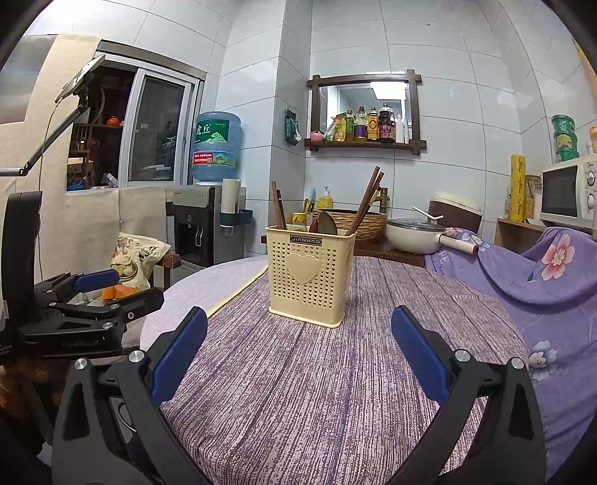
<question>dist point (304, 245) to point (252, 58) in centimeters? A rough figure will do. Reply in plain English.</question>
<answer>Point (304, 245) and point (252, 58) are 145 centimeters apart.</answer>
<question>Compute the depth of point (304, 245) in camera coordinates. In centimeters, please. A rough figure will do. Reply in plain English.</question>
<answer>From the lens, point (304, 245) is about 35 centimeters away.</answer>
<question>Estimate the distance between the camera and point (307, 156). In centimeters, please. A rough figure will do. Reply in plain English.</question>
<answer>The image puts point (307, 156) at a depth of 149 centimeters.</answer>
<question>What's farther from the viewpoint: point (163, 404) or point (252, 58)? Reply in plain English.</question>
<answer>Looking at point (163, 404) and point (252, 58), the one further back is point (252, 58).</answer>
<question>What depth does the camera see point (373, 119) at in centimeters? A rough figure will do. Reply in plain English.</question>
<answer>Measured from the camera, point (373, 119) is 117 centimeters away.</answer>
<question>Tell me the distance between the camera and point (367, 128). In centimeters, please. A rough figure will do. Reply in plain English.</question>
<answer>Along the camera's viewing axis, point (367, 128) is 121 centimeters out.</answer>
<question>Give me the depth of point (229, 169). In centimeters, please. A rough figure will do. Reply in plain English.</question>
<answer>From the look of it, point (229, 169) is 117 centimeters from the camera.</answer>
